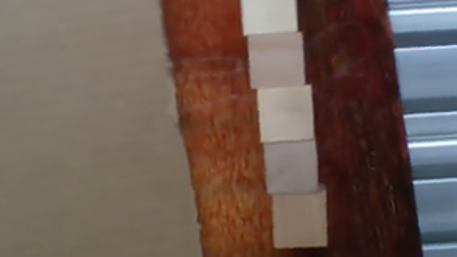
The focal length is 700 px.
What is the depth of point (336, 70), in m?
0.41
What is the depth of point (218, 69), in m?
0.41
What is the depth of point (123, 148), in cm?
40.4
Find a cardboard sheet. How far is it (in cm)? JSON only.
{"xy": [10, 218], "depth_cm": 40.1}
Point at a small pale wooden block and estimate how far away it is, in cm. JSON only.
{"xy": [299, 209], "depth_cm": 38.4}
